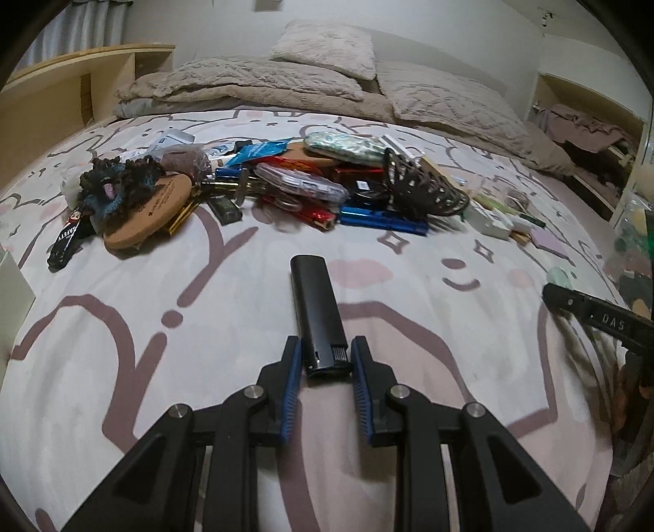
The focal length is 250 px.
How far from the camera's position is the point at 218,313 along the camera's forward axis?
0.132 m

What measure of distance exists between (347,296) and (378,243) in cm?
6.5

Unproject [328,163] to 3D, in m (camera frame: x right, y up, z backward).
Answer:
(0.004, 0.123, -0.245)

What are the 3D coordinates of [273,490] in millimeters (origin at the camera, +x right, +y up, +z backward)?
(-20, -84, -73)

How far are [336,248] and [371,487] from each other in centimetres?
15.4

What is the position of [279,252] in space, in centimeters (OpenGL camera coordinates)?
(-3.2, 2.0, -17.5)

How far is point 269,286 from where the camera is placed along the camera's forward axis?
0.151 metres

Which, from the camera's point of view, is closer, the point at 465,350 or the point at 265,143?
the point at 465,350

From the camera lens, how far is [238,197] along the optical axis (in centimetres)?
20.8

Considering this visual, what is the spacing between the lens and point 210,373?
0.106 metres

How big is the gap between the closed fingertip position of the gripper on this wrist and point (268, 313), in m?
0.035

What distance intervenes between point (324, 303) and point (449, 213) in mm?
176

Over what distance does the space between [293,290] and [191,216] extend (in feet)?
0.435

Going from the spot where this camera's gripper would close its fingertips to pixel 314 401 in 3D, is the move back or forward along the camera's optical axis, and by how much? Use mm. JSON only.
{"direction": "back", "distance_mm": 26}

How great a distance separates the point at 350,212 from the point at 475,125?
0.845m

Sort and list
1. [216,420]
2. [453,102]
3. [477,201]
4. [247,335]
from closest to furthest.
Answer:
1. [216,420]
2. [247,335]
3. [477,201]
4. [453,102]

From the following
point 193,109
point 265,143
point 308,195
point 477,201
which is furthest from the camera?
point 193,109

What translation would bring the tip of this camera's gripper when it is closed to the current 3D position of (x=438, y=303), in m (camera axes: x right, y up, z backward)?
(0.076, 0.020, -0.025)

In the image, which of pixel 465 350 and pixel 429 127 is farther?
pixel 429 127

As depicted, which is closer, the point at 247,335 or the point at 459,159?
the point at 247,335

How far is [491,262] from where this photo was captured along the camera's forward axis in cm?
20.1

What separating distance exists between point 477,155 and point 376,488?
80.2cm

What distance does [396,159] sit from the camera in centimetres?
20.3

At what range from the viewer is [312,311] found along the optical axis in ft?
0.418

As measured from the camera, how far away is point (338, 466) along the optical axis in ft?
0.275

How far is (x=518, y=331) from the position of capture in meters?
0.144

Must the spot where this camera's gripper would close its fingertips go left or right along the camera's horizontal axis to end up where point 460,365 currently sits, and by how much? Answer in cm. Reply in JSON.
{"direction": "right", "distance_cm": 7.7}
